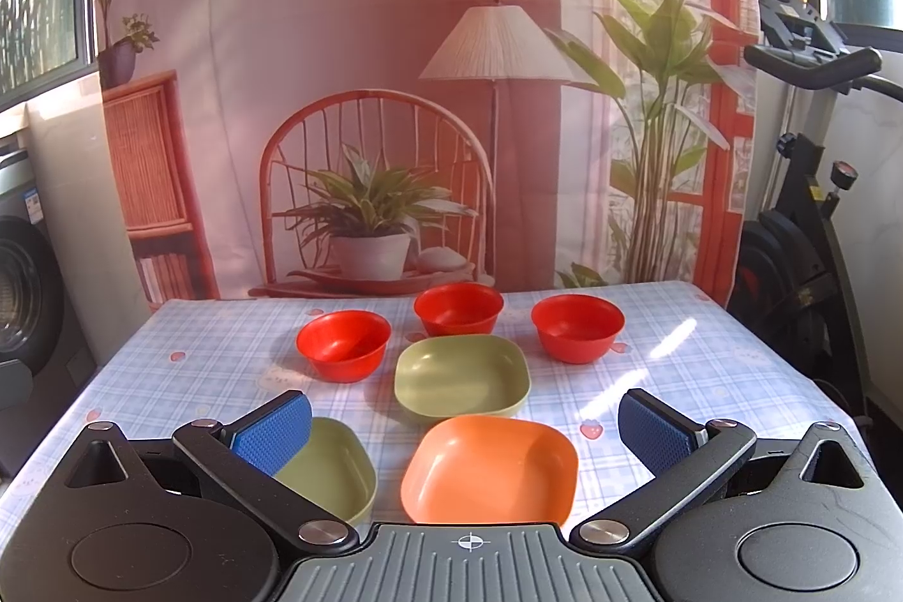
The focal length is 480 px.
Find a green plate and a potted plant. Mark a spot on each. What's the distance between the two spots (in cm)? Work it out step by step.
Green plate: at (446, 377), depth ~ 58.2 cm
Potted plant: at (367, 213), depth ~ 84.0 cm
Gap across the image ~ 28.5 cm
Depth gap = 84.0 - 58.2 = 25.8 cm
Total distance = sqrt(gap across the image**2 + depth gap**2) = sqrt(28.5**2 + 25.8**2) = 38.4 cm
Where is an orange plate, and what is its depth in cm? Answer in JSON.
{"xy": [474, 470], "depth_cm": 44.3}
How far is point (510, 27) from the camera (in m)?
0.700
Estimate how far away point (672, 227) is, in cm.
86.9
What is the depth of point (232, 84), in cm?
71.3
